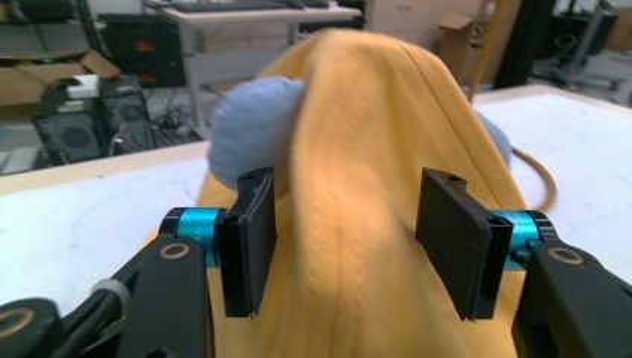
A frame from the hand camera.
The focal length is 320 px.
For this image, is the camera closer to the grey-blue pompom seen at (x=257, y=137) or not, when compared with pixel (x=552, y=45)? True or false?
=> True.
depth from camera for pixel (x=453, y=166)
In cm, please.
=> 9.8
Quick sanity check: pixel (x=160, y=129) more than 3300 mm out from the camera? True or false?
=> False.
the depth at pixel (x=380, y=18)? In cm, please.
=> 258.2
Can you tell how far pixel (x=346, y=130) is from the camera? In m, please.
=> 0.098
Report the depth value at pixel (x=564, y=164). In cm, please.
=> 29.7
